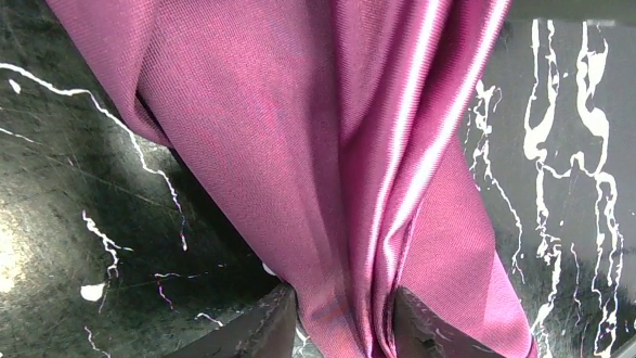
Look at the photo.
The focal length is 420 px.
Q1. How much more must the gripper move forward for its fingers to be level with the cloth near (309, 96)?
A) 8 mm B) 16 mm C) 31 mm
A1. C) 31 mm

